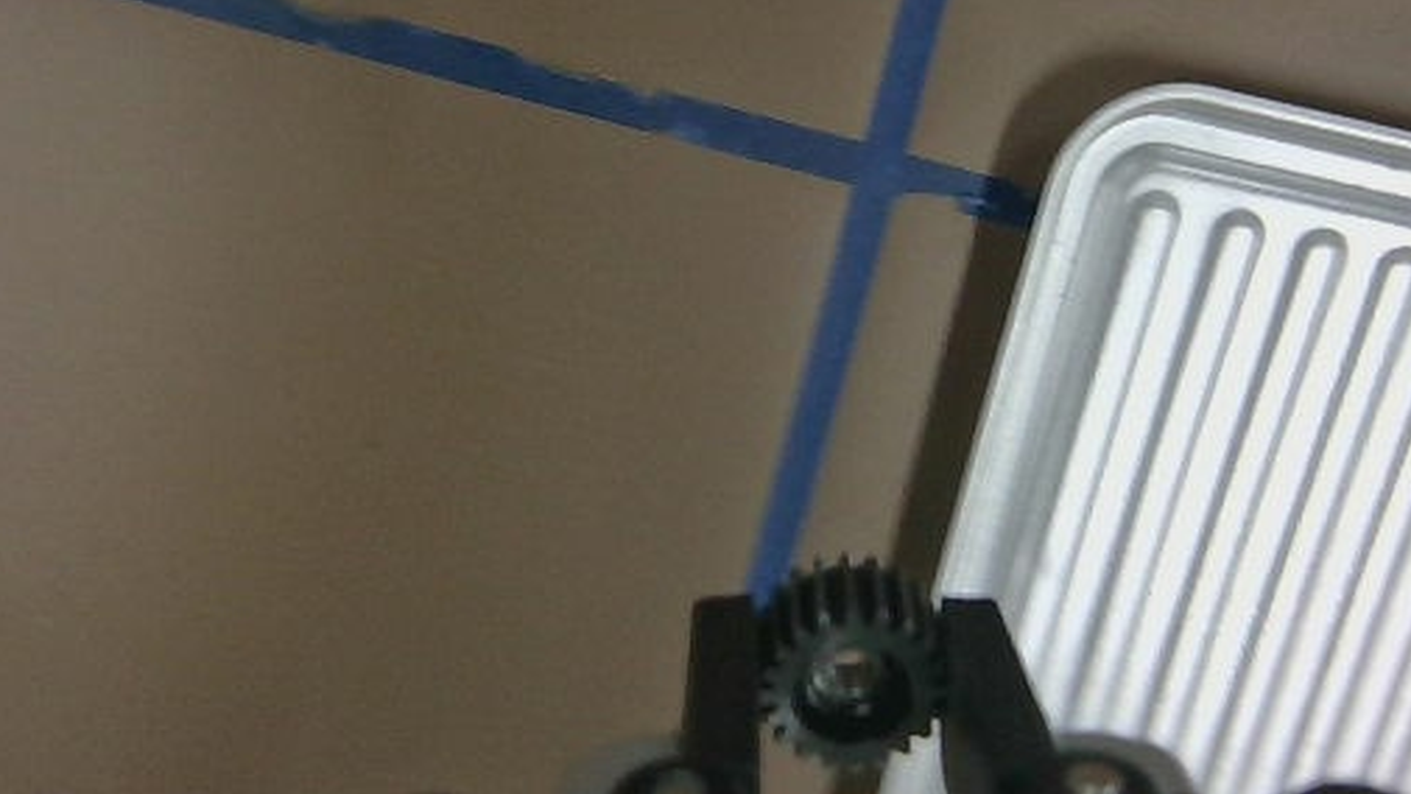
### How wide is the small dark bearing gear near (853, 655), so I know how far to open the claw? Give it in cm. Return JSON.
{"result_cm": 2}

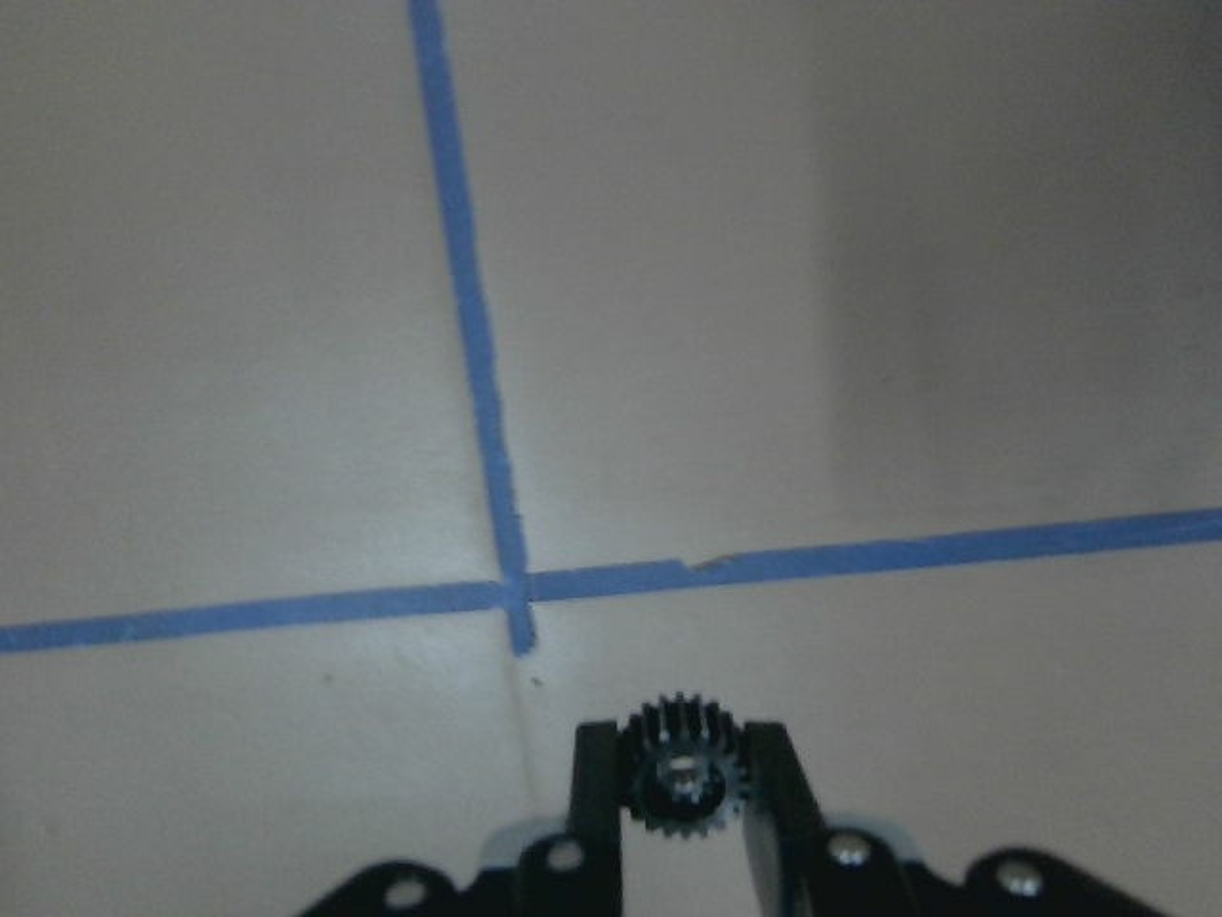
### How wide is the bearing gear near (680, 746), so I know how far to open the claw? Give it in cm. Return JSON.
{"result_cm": 2}

